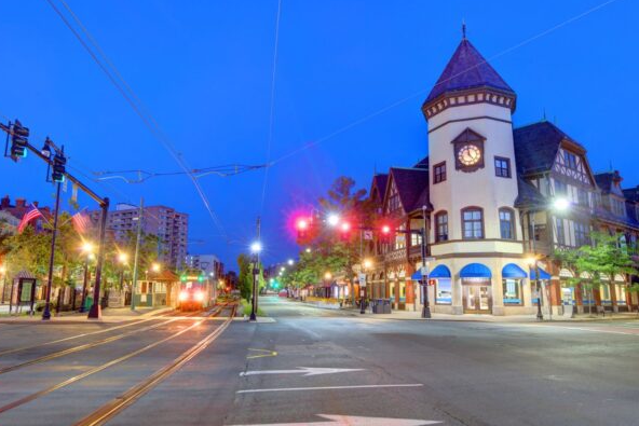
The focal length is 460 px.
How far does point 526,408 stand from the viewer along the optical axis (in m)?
6.60

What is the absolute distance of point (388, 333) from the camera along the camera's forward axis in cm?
1953

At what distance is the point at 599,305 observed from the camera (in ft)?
135

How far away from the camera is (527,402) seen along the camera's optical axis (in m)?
6.93

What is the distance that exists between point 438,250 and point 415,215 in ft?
15.5

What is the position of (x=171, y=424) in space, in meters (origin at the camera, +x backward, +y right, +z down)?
(-5.72, -1.87, 2.66)

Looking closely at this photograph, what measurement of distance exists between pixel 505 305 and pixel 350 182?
20016mm

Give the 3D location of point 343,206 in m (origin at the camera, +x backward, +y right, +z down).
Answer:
(-47.80, 2.54, -0.67)

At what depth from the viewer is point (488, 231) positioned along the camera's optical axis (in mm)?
36070

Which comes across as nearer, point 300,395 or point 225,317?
point 300,395

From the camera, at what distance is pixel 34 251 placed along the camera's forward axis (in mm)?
33424

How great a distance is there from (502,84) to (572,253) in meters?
15.0

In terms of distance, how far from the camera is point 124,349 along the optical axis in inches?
516

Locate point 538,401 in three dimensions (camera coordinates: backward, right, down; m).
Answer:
(-7.02, 3.35, 2.90)

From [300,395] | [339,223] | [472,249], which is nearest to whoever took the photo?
[300,395]

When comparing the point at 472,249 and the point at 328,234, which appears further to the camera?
the point at 328,234

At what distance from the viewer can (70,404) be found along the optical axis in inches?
261

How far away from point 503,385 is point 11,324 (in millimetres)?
24817

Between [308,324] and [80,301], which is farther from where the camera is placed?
[80,301]

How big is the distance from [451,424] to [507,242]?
33122mm

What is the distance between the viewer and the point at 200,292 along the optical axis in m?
41.0

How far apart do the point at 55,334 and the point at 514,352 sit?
16501 millimetres

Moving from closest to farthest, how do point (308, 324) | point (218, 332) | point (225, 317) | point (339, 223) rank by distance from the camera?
point (218, 332), point (308, 324), point (225, 317), point (339, 223)
